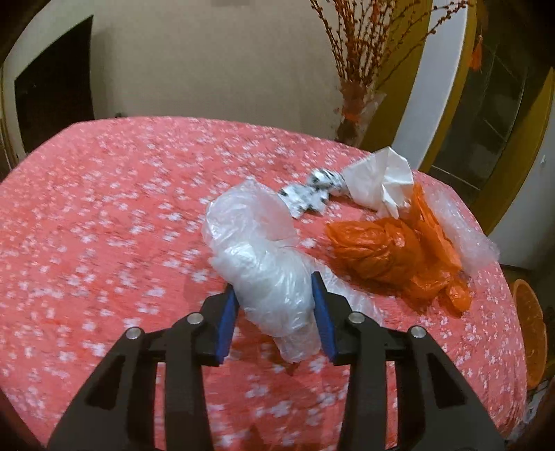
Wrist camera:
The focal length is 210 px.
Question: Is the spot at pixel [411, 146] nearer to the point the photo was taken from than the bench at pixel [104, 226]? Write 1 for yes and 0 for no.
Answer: 0

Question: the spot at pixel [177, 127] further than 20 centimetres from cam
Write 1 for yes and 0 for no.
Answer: 1

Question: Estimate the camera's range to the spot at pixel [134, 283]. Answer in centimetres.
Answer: around 13.7 centimetres

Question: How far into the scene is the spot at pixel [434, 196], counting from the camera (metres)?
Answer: around 0.194 metres

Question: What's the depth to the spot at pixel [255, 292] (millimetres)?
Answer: around 95 millimetres

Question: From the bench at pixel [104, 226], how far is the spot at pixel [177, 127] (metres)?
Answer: around 0.274 metres

